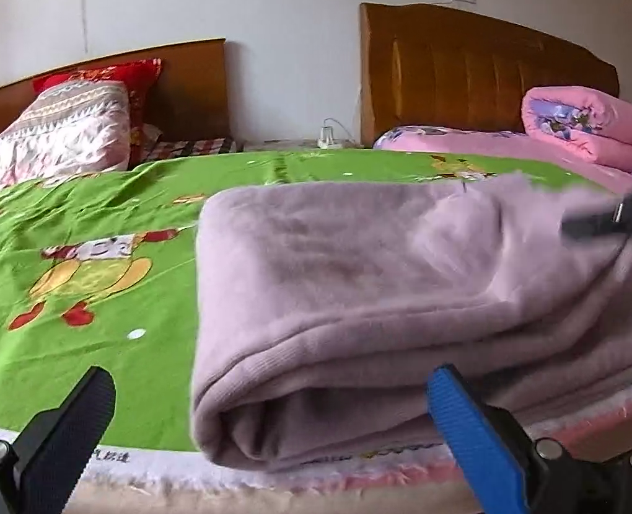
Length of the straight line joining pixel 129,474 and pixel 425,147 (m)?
Roughly 1.272 metres.
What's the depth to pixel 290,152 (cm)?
Estimated at 60.2 centimetres.
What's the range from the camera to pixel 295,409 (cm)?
12.2 centimetres from the camera.
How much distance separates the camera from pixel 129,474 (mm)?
The camera is 119 millimetres from pixel 129,474.
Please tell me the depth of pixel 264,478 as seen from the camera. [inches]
It's 4.9 inches away.
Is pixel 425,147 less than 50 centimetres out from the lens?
no
